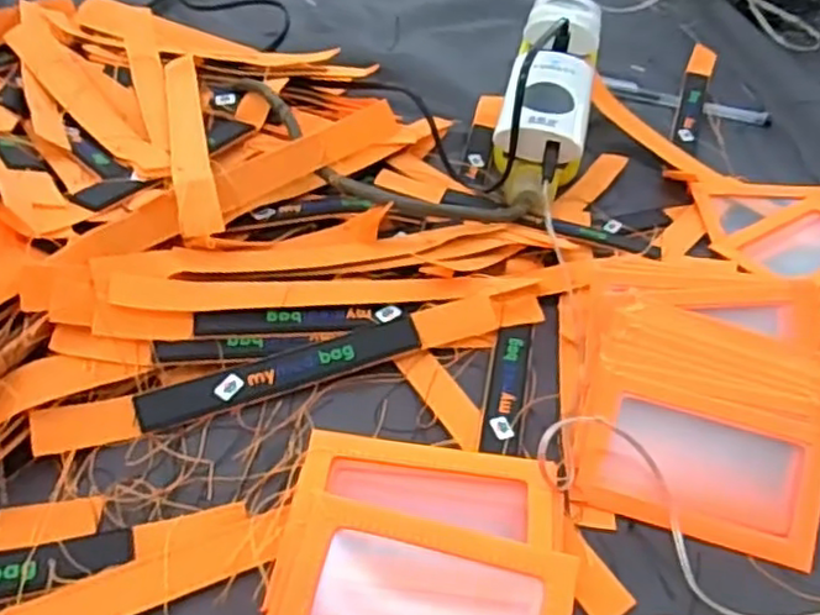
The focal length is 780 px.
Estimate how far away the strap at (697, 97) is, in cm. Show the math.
Edges: (705, 45), (680, 146)
Physical size ≈ 8.2 cm
Apparent size = √((705 - 680)² + (146 - 45)²) = 104 px
Depth = focal length × physical size / apparent size = 780 × 8.2 / 104 = 61.5 cm
